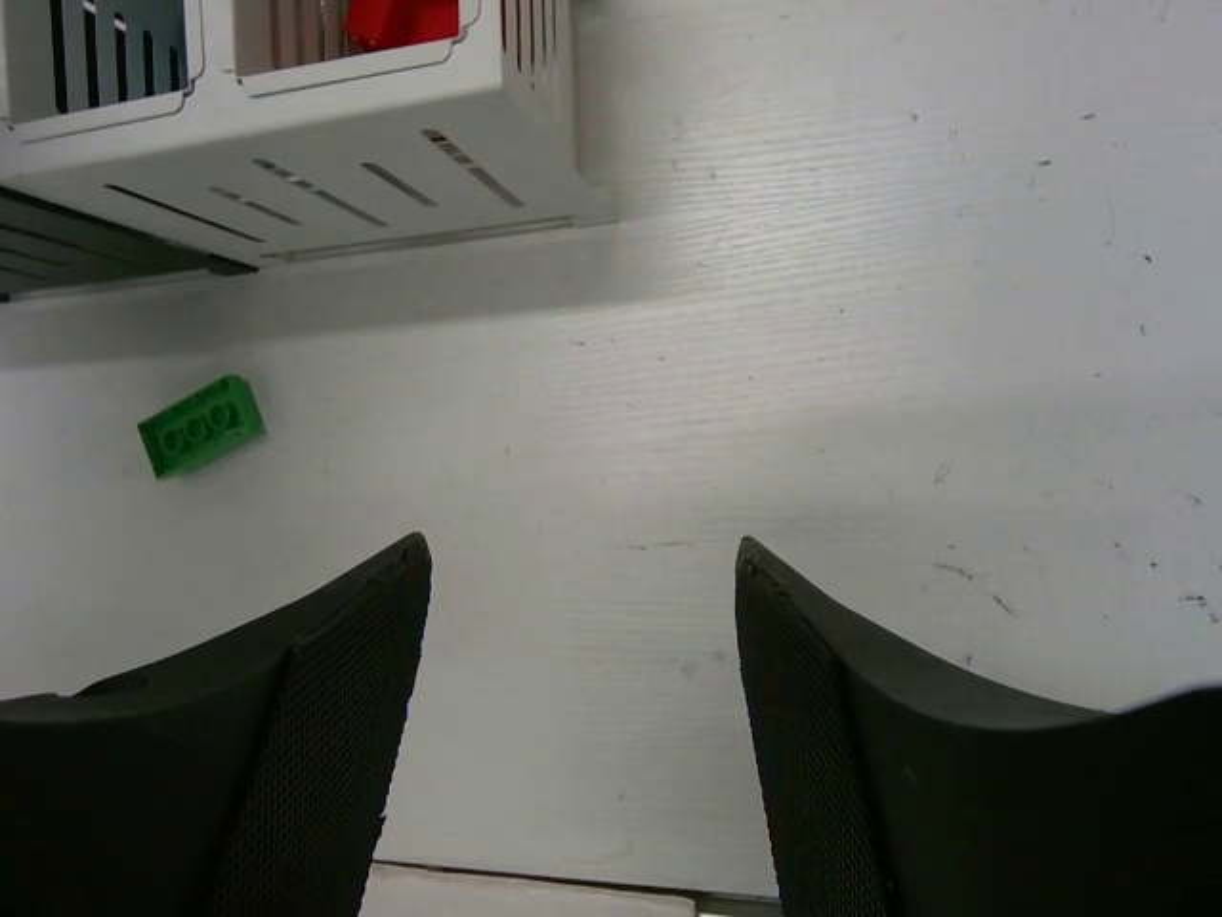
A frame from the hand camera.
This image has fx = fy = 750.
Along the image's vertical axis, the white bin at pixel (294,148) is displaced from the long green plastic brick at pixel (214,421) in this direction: up.
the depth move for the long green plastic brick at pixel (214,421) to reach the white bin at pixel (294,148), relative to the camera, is closer
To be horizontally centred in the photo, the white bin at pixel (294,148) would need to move right.
